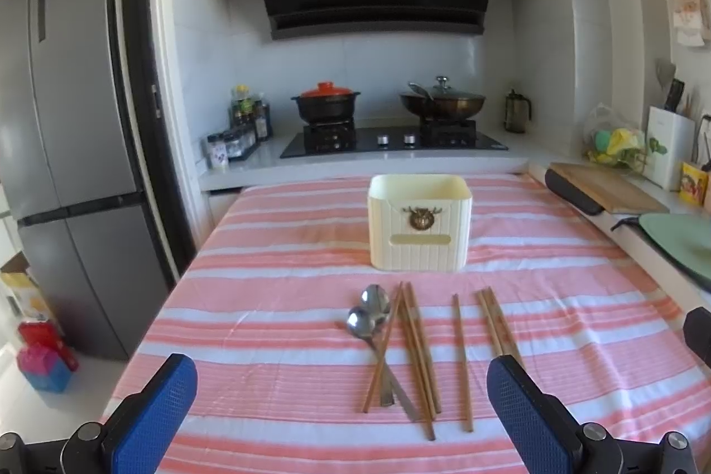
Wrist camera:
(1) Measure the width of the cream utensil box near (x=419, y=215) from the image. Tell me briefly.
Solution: roughly 6.2 inches
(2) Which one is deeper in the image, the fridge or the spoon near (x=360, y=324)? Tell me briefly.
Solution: the fridge
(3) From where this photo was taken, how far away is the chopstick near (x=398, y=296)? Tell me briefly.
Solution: That's 19.5 inches.
